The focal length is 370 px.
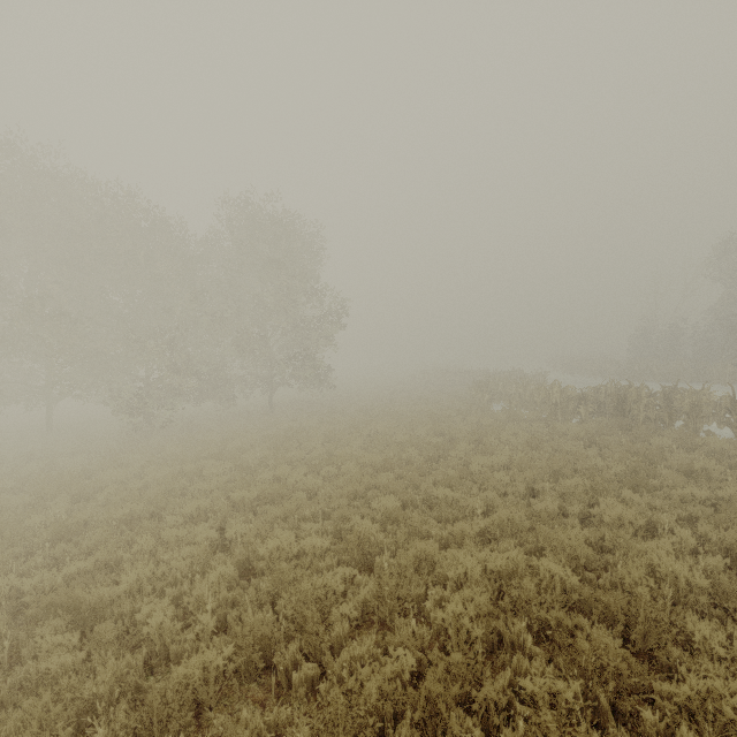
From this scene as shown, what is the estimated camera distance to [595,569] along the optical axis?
6.09m

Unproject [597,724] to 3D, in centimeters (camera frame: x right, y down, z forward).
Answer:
(228, 356, 368)

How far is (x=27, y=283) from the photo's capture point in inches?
866

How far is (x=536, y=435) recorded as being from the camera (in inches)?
525

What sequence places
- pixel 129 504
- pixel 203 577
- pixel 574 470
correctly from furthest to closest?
pixel 574 470
pixel 129 504
pixel 203 577

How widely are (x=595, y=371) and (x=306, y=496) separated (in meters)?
34.2

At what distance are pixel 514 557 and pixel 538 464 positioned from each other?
5091 millimetres

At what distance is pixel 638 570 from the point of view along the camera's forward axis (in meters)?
5.09

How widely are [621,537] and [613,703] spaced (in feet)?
10.6

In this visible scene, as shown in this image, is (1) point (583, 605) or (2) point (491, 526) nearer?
(1) point (583, 605)

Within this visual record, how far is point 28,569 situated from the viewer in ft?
22.9

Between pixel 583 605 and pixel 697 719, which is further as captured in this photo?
pixel 583 605

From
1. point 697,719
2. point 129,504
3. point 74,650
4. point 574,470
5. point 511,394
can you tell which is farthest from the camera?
point 511,394

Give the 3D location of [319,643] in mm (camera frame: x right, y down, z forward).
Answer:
(-603, 3383, 4539)

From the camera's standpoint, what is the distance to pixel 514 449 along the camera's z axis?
497 inches

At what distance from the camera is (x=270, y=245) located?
72.6ft

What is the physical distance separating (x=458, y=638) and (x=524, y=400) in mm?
18704

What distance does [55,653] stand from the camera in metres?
4.54

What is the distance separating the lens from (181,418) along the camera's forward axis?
24656 mm

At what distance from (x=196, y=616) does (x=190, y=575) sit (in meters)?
0.92

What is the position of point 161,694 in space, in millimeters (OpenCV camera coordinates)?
(-2135, 3372, 3807)

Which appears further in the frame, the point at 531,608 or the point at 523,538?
the point at 523,538

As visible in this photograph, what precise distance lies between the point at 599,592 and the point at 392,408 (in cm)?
1829
